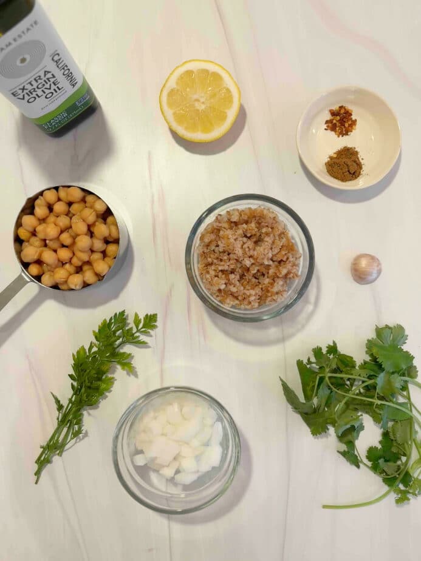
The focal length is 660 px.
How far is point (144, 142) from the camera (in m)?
0.520
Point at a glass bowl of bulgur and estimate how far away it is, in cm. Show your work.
Position in the image: (249, 257)
Endpoints: (186, 250), (313, 265)
Size in the image = √((313 − 186)² + (265 − 250)²) = 128 px
Real size ≈ 9.2 cm
Distance from the camera = focal length × real size ÷ size in the image = 660 × 9.2 ÷ 128 = 47.4 cm
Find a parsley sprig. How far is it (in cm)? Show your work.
Position in the image: (94, 378)
Endpoints: (36, 482), (135, 313)
Size in the image = √((135 − 36)² + (482 − 313)²) = 196 px
Real size ≈ 14.9 cm
Distance from the camera = focal length × real size ÷ size in the image = 660 × 14.9 ÷ 196 = 50.2 cm
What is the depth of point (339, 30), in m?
0.523
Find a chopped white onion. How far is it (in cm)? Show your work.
Position in the image: (178, 443)
Endpoints: (133, 464), (220, 423)
Size in the image = √((220 − 133)² + (464 − 423)²) = 96 px
Real size ≈ 7.1 cm
Distance from the camera = focal length × real size ÷ size in the image = 660 × 7.1 ÷ 96 = 48.8 cm
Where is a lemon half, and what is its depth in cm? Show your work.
Position in the image: (200, 100)
Endpoints: (194, 60), (206, 141)
Size in the image = √((206 − 194)² + (141 − 60)²) = 82 px
Real size ≈ 6.2 cm
Distance from the camera = focal length × real size ÷ size in the image = 660 × 6.2 ÷ 82 = 49.9 cm
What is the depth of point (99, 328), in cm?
49.8
